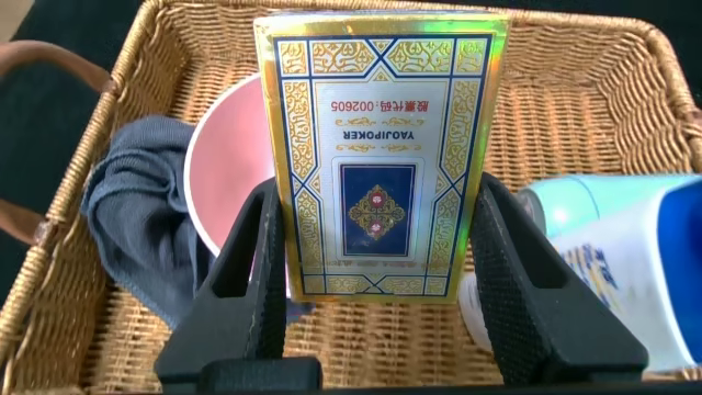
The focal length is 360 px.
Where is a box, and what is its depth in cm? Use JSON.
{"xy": [377, 165], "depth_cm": 9.3}
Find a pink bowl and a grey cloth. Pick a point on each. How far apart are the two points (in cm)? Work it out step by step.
Pink bowl: at (225, 165), depth ≈ 22.2 cm
Grey cloth: at (131, 219), depth ≈ 20.5 cm
Offset in the image plane ≈ 5.9 cm
Depth offset = 22.2 - 20.5 = 1.7 cm
Total distance = √(offset in the image plane² + depth offset²) = √(5.9² + 1.7²) = 6.1 cm
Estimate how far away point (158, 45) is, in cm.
28.6
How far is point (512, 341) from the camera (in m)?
0.077
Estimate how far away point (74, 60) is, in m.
0.232
